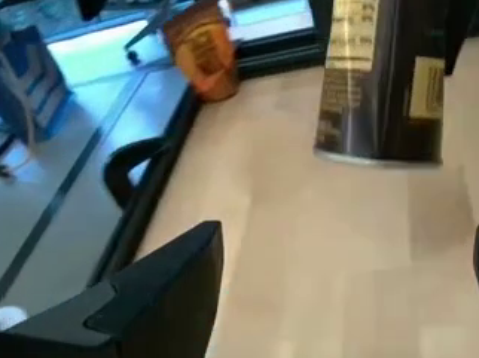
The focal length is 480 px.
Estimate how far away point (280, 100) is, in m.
0.56
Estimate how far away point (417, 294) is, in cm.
32.7
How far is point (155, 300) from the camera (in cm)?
6.9
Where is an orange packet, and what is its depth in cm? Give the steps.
Pixel: (201, 45)
Edge pixels: (187, 9), (221, 98)
Size in pixels = sqrt((221 - 187)**2 + (98 - 9)**2) = 95 px
True size ~ 11.1 cm
Depth = focal length * true size / size in pixels = 480 * 11.1 / 95 = 56.1 cm
